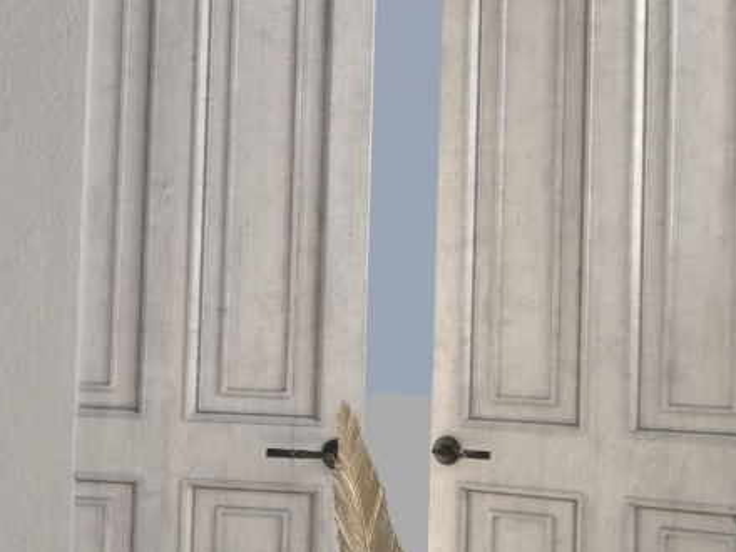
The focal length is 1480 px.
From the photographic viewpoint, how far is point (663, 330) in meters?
3.85

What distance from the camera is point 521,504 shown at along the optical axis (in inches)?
159

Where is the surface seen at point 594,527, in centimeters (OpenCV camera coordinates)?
(58, 65, 391)

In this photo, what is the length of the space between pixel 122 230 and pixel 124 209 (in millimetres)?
55

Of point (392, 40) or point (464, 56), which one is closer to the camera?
point (464, 56)

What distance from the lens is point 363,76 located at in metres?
3.88

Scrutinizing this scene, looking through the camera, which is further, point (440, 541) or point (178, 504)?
point (440, 541)

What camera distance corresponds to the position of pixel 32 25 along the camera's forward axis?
4.04 meters

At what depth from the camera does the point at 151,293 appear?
395cm

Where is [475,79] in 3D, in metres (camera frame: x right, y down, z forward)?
(0.30, -0.55, 4.20)

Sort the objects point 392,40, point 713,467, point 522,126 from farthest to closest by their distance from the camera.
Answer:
point 392,40 > point 522,126 > point 713,467

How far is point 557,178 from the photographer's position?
4.04 metres

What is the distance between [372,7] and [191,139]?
59 centimetres

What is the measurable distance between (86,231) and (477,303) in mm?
1101

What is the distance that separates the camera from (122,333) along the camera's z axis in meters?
3.98

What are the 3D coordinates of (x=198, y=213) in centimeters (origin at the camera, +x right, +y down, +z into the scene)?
(-45, -17, 395)

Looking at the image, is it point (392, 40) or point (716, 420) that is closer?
point (716, 420)

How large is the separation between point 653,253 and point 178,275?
1.24m

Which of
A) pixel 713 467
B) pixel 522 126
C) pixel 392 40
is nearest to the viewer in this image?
pixel 713 467

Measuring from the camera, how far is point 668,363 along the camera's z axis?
3.84 meters

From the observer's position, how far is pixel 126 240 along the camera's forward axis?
3992 mm

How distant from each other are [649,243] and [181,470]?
136 cm

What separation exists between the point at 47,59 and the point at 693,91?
1.71m
